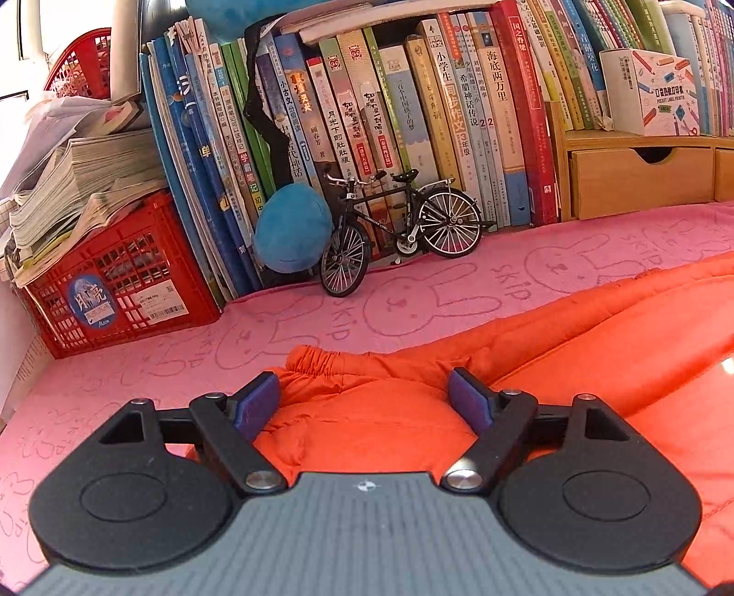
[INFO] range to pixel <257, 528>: 46mm
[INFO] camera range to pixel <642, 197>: 258mm
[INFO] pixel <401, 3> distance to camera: 217mm
